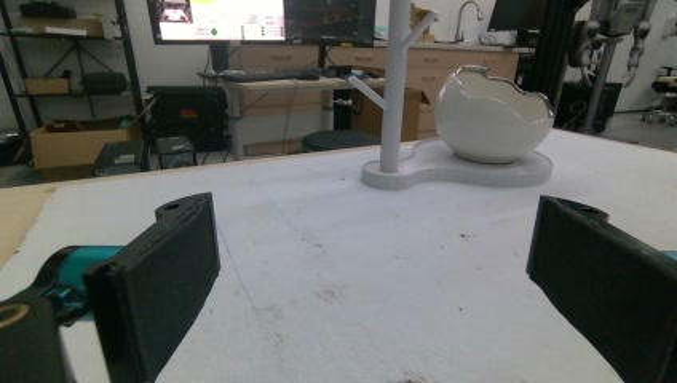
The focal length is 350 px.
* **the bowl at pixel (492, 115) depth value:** 0.36 m
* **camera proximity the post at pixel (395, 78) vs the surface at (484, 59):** the post at pixel (395, 78)
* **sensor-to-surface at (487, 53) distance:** 3.09 m
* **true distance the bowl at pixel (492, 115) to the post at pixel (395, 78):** 0.12 m
